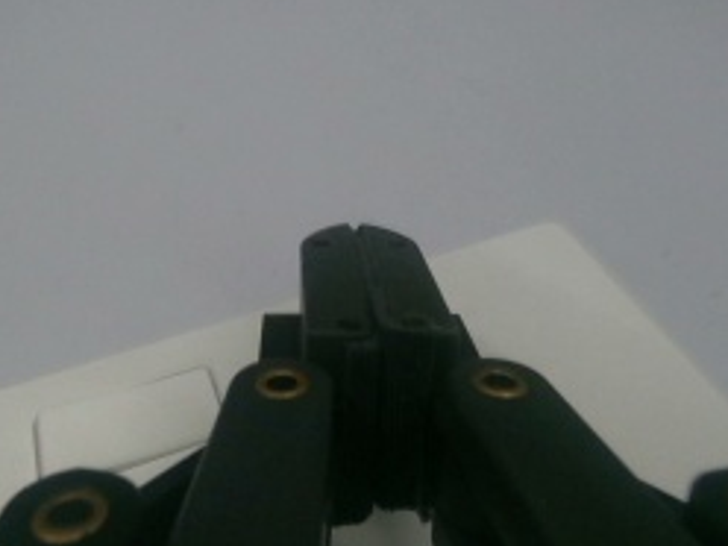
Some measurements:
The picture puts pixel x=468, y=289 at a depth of 126 millimeters.
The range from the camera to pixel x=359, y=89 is 214 millimeters.
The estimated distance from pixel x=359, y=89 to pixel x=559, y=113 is 65 millimeters.
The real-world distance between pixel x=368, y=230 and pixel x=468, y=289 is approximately 28 millimeters.
